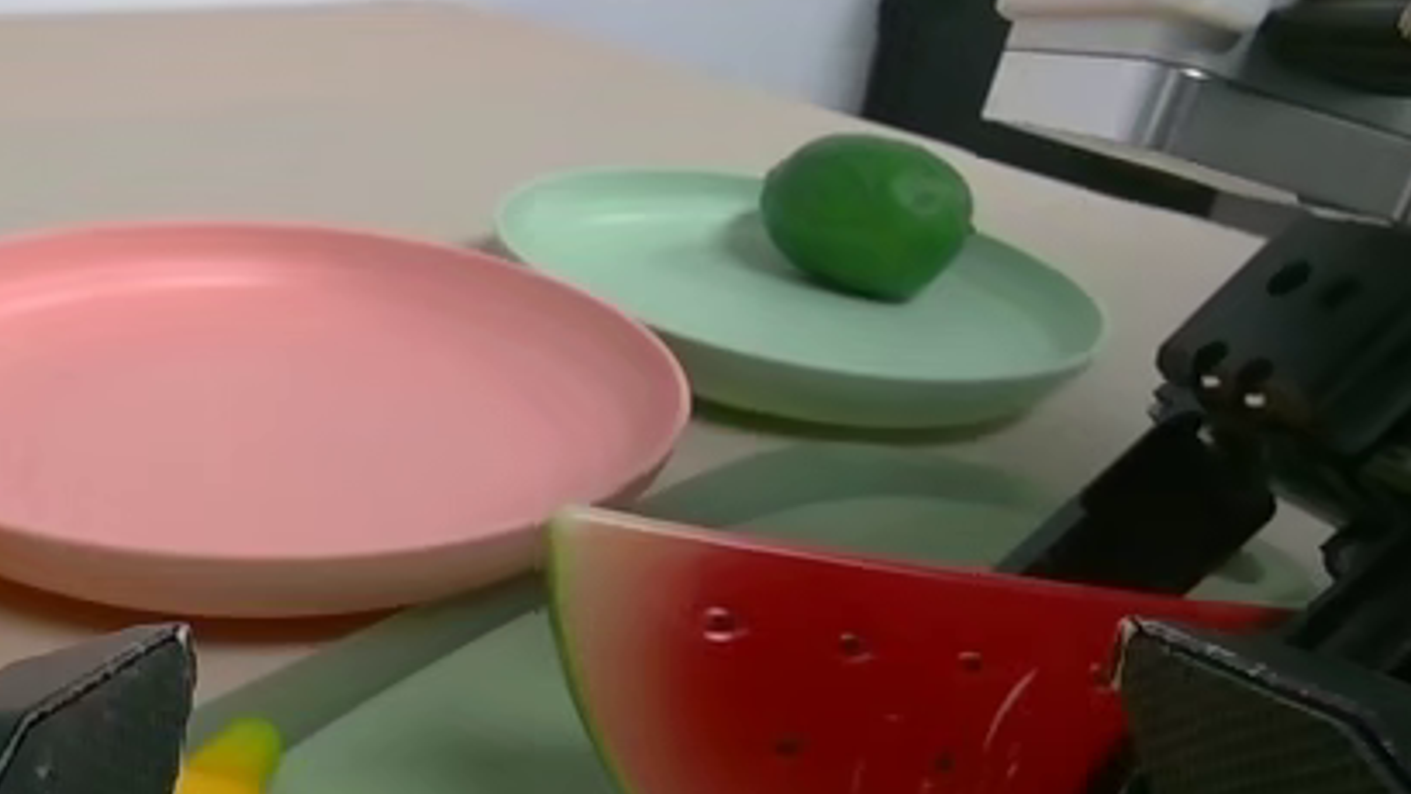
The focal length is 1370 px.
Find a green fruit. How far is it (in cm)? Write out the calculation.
Location: (867, 215)
Opposite edges: (763, 189), (967, 240)
Size in the image = √((967 - 763)² + (240 - 189)²) = 210 px
Actual size ≈ 7.2 cm
Depth = focal length · actual size / size in the image = 1370 · 7.2 / 210 = 47.0 cm
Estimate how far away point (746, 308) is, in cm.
44.7
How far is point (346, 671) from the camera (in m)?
0.253
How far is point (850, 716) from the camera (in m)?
0.179
